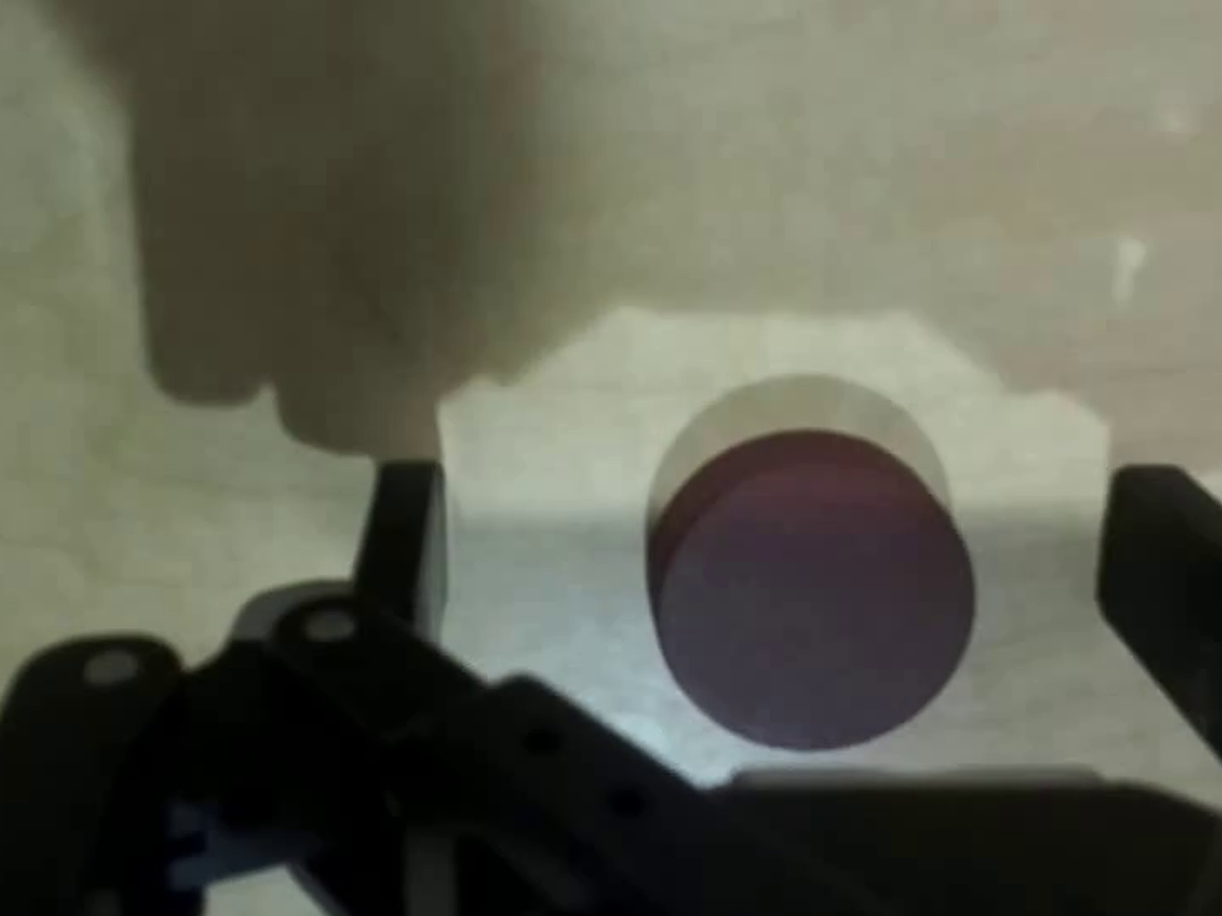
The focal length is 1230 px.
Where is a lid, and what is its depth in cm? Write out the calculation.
Location: (816, 604)
Opposite edges: (697, 481), (923, 707)
Apparent span = sqrt((923 - 697)^2 + (707 - 481)^2) = 320 px
Real span ≈ 3.8 cm
Distance from the camera = focal length * real span / apparent span = 1230 * 3.8 / 320 = 14.6 cm
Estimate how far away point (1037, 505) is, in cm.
16.0
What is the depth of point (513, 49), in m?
0.146
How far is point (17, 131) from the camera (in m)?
0.149
